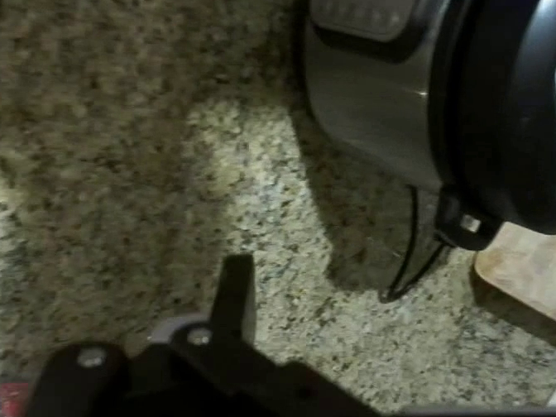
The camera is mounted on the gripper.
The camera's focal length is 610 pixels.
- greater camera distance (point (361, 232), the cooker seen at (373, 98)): point (361, 232)
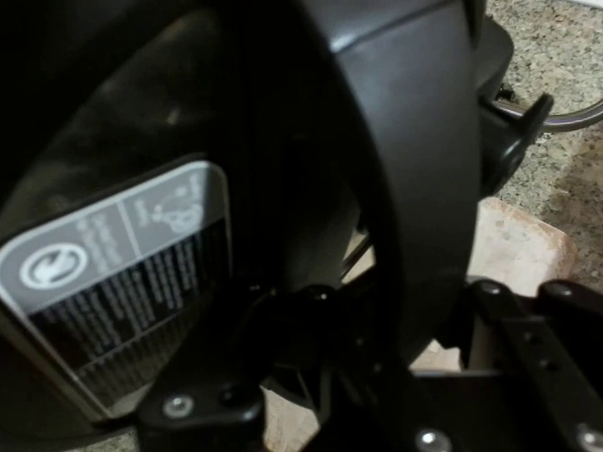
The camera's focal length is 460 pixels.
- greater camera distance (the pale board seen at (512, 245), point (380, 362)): pale board seen at (512, 245)
